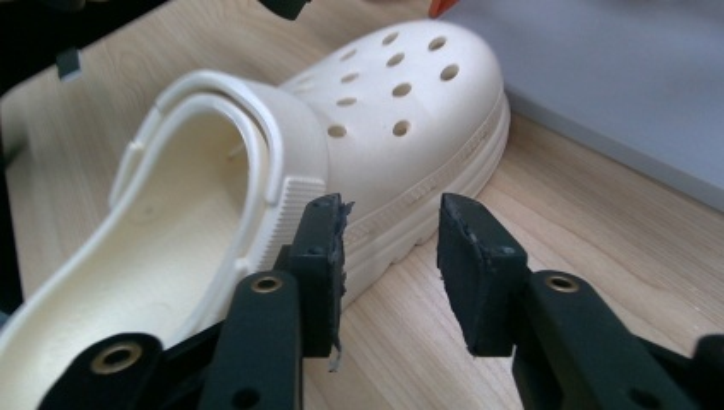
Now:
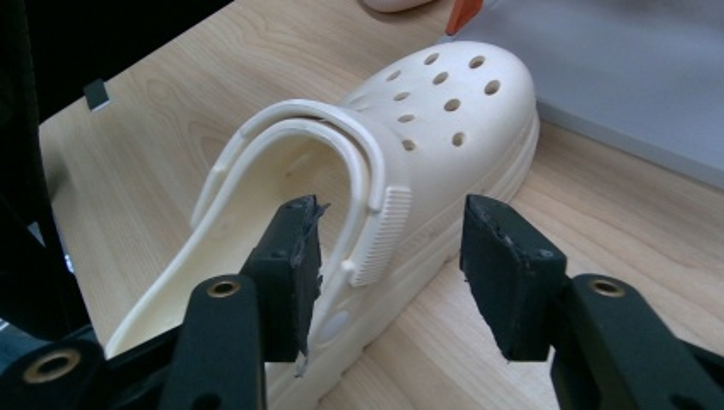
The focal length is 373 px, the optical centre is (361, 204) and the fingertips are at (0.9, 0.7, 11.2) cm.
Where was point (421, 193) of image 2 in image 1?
[348, 186]
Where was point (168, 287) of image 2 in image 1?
[78, 273]
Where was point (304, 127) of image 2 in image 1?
[212, 104]
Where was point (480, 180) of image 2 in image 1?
[428, 175]
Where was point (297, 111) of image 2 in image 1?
[207, 86]
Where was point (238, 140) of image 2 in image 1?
[155, 115]
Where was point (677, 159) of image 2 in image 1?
[659, 168]
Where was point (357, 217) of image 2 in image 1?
[254, 210]
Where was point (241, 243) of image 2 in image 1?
[172, 229]
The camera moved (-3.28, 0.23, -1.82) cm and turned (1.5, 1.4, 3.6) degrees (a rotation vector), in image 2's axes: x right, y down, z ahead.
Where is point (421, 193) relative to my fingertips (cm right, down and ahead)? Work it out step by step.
In image 1: (348, 186)
Lens distortion: small
With the camera's turn undone = (348, 186) rotated by (-1.5, -1.4, -3.6) degrees = (338, 197)
Parallax in x = 338 - 421 = -83 px
Pixels from centre = 338 - 361 = -23 px
Depth = (focal length × move right - pixels from centre × move ahead) / parallax = (373 × (-3.28) - (-23) × (-1.82)) / (-83) = (-1223.44 - 41.86) / (-83) = -1265.3 / (-83) = 15.2 cm
Right of the camera = (x - centre x) × depth / focal length = (421 - 361) × 15.2 / 373 = 2.4 cm
Down from the camera = (y - centre y) × depth / focal length = (193 - 204) × 15.2 / 373 = -0.4 cm
Offset = (right, down, depth) - fingertips = (2.4, -0.4, 15.2) - (0.9, 0.7, 11.2) = (1.5, -1.1, 4.0) cm
Between the fingers? no
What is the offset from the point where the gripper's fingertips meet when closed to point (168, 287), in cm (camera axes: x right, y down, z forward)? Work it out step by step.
In image 1: (78, 273)
Lens distortion: small
With the camera's turn undone = (78, 273) rotated by (-1.5, -1.4, -3.6) degrees = (67, 303)
Parallax in x = 67 - 168 = -101 px
Pixels from centre = 67 - 361 = -294 px
Depth = (focal length × move right - pixels from centre × move ahead) / parallax = (373 × (-3.28) - (-294) × (-1.82)) / (-101) = (-1223.44 - 535.08) / (-101) = -1758.52 / (-101) = 17.4 cm
Right of the camera = (x - centre x) × depth / focal length = (168 - 361) × 17.4 / 373 = -9.0 cm
Down from the camera = (y - centre y) × depth / focal length = (287 - 204) × 17.4 / 373 = 3.9 cm
Offset = (right, down, depth) - fingertips = (-9.0, 3.9, 17.4) - (0.9, 0.7, 11.2) = (-9.9, 3.2, 6.2) cm
Between the fingers? no
